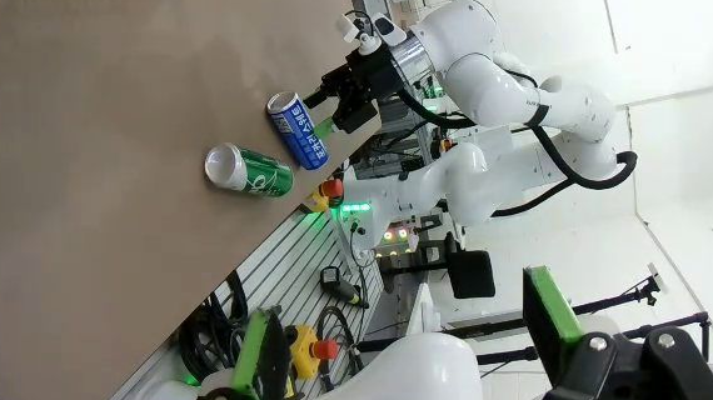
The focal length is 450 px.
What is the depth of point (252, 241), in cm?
57.8
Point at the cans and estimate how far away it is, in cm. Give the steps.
Pixel: (299, 129)
Edges: (281, 139), (313, 124)
Span in pixels = sqrt((313 - 281)**2 + (139 - 124)**2) = 35 px
Real span ~ 5.7 cm
Distance from the camera = focal length * real span / span in pixels = 450 * 5.7 / 35 = 73.3 cm
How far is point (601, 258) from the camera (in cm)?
424.4
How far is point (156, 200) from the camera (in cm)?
41.9
